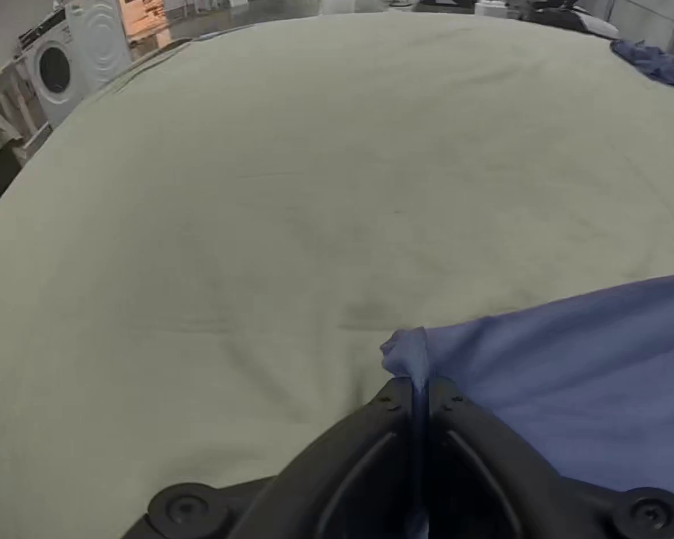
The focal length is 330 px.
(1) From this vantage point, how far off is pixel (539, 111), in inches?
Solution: About 9.8in from the camera.
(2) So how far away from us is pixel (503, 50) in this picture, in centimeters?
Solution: The camera is 38.0cm from pixel (503, 50).
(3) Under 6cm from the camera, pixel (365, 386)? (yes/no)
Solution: No.
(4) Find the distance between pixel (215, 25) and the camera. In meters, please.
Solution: It's about 3.283m away.
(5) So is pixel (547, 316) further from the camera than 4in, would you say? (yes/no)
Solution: Yes.
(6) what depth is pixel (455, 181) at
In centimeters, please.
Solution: It's roughly 20.0cm from the lens.
